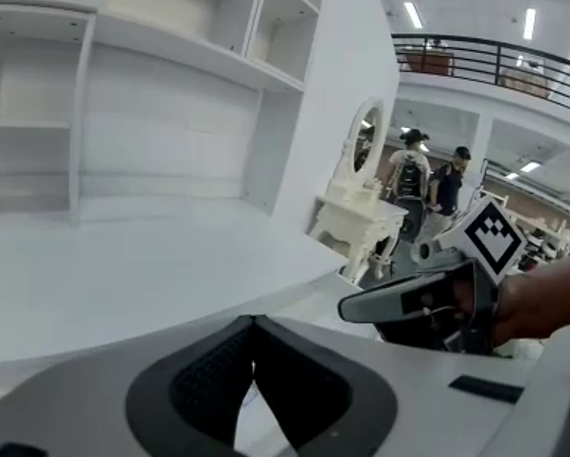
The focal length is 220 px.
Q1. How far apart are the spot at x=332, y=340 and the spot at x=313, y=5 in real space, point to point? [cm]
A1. 105.3 cm

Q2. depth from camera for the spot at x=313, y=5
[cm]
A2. 62.5 cm

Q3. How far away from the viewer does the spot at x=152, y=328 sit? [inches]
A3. 11.1 in

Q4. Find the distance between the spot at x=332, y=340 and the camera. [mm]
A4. 84 mm

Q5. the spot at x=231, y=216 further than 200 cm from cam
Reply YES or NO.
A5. NO

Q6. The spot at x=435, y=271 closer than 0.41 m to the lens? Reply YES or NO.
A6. YES

